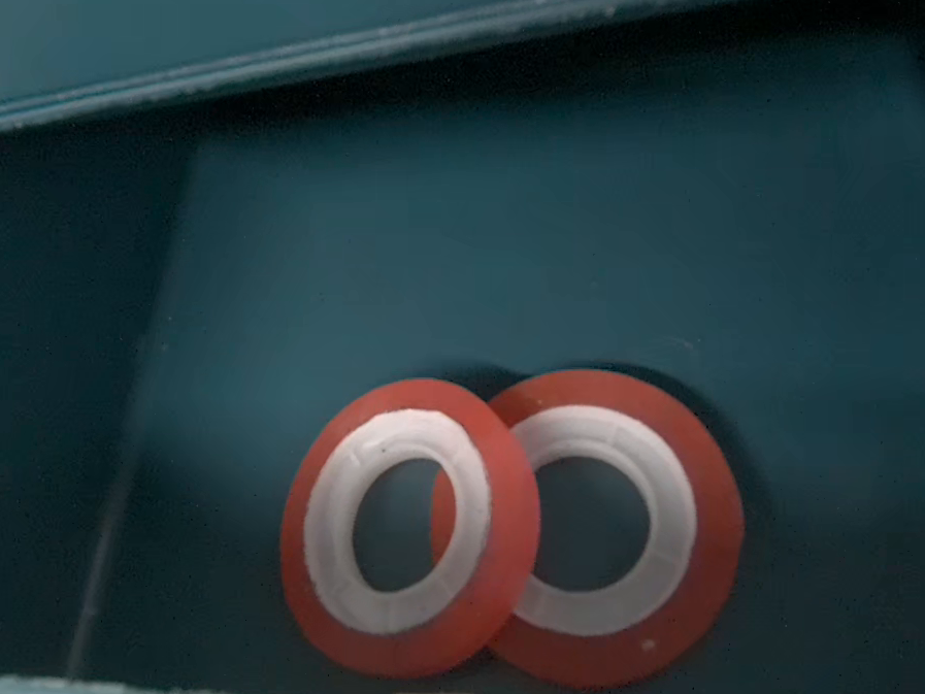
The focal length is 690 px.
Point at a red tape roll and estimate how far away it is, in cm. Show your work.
Location: (410, 633)
Edge pixels: (343, 664), (477, 397)
Span in the image = sqrt((477 - 343)**2 + (664 - 397)**2) = 299 px
True span ~ 5.1 cm
Depth = focal length * true span / span in the image = 690 * 5.1 / 299 = 11.8 cm
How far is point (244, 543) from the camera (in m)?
0.147
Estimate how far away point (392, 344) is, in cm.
14.8
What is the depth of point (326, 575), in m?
0.129
